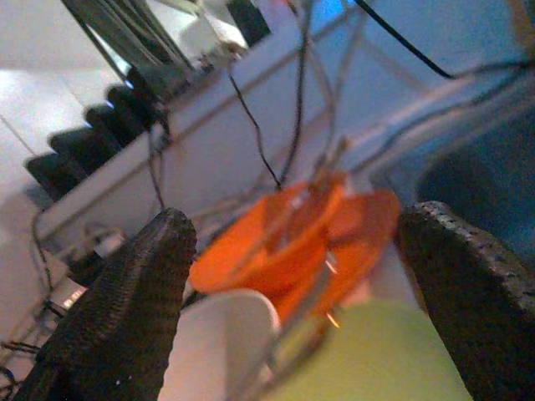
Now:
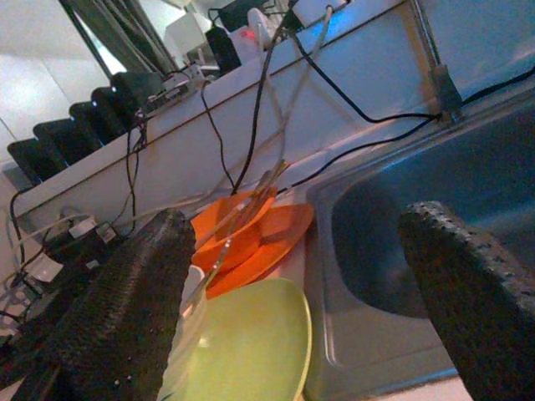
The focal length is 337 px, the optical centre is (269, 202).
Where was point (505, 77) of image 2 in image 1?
out of view
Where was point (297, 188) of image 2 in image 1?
[357, 174]
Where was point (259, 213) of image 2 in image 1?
[328, 208]
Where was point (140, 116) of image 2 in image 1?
[161, 109]
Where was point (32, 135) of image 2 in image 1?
[48, 148]
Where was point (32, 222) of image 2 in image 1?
[56, 243]
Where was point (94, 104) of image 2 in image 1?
[111, 105]
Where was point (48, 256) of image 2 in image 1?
[73, 280]
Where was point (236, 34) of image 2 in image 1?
[263, 2]
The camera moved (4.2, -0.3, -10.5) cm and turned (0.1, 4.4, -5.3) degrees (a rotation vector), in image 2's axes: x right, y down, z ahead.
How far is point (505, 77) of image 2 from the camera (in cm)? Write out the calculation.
In image 1: out of view, so can't triangulate
Depth by eye ≈ 54.9 cm
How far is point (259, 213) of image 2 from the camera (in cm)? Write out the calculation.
In image 1: (328, 208)
Lens distortion: small
Corrected for the turn = (328, 208) rotated by (-0.1, -4.4, 5.3) degrees = (301, 213)
Disparity in x = 301 - 259 = 42 px
Pixels from centre = 301 - 269 = 32 px
Depth = (focal length * move right - pixels from centre * move ahead) / disparity = (337 * 4.2 - 32 * (-10.5)) / 42 = (1415.4 - (-336)) / 42 = 1751.4 / 42 = 41.7 cm
